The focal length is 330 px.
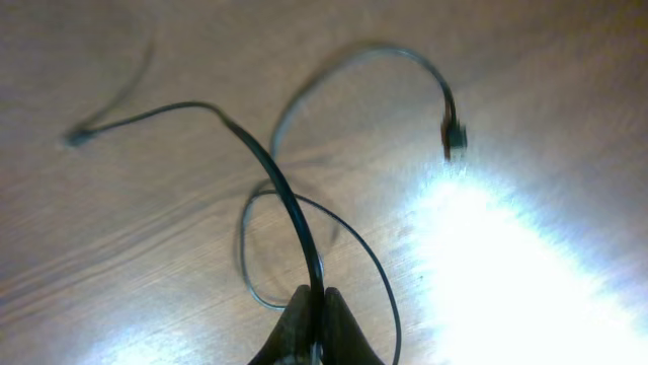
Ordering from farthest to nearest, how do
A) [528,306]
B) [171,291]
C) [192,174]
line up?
1. [528,306]
2. [171,291]
3. [192,174]

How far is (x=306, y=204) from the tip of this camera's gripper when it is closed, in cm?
18.3

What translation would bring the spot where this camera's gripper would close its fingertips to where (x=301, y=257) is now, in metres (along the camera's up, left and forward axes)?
(-0.031, 0.017, 0.194)

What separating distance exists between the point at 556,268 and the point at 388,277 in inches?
6.31

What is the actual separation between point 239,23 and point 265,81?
45 mm

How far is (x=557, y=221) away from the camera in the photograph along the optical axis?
29.4 centimetres

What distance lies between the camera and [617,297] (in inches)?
12.49

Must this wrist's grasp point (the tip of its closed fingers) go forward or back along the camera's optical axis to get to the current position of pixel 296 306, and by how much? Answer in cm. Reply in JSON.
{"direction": "back", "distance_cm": 1.7}

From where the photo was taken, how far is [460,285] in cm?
30.5

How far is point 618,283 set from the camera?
313 millimetres

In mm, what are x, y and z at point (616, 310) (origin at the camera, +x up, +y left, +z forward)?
(-127, -291, 321)

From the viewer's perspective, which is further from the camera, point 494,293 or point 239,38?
point 494,293

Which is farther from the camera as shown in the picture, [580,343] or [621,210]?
[580,343]

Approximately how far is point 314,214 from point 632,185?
28.3cm

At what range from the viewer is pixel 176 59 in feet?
0.800

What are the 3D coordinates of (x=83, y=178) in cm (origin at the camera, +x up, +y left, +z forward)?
(0.2, 19.1, 26.2)

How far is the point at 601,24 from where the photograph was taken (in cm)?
25.3

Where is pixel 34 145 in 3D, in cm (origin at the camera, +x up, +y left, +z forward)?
(2.8, 22.3, 25.4)

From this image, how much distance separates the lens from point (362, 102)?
10.18 inches

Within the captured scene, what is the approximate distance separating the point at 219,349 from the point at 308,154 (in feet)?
0.668

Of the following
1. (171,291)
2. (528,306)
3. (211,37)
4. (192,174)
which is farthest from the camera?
(528,306)

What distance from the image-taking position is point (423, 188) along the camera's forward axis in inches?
10.98

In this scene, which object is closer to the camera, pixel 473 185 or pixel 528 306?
pixel 473 185

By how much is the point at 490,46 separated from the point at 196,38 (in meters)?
0.223

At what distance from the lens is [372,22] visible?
0.802 ft

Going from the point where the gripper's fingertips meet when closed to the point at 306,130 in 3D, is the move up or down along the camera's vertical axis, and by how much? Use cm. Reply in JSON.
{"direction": "up", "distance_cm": 7.5}

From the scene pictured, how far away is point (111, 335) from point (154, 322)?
0.136 ft
